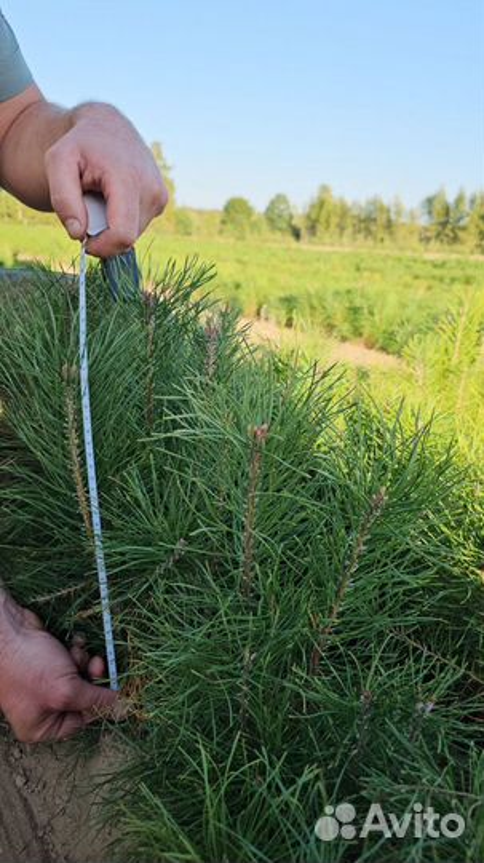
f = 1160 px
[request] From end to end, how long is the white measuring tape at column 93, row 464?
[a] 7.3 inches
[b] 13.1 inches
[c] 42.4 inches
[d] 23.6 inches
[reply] [b]
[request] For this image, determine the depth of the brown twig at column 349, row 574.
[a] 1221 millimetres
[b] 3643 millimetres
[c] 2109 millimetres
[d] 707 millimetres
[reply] [d]
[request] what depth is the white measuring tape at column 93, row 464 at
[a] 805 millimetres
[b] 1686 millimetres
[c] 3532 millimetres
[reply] [a]
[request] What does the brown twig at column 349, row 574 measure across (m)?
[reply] 0.007 metres.
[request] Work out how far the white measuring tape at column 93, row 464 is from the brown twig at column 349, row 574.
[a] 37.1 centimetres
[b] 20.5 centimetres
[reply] [b]
